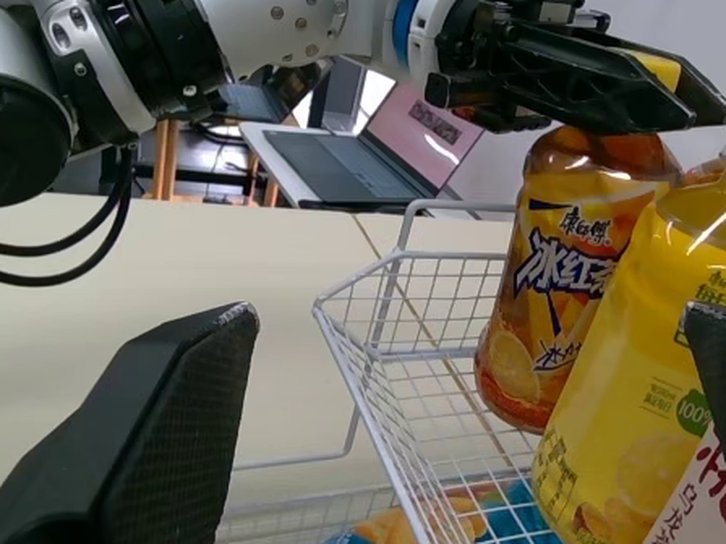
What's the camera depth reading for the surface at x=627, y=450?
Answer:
about 0.21 m
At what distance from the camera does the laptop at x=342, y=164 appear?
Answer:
about 1.23 m
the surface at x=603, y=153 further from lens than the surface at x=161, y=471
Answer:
yes
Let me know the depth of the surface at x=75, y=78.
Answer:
about 0.27 m
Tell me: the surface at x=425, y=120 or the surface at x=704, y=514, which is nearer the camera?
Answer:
the surface at x=704, y=514
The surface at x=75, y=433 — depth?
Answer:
about 0.07 m
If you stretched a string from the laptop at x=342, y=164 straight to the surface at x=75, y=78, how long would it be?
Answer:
about 0.97 m
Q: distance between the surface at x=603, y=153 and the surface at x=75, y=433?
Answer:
about 0.21 m
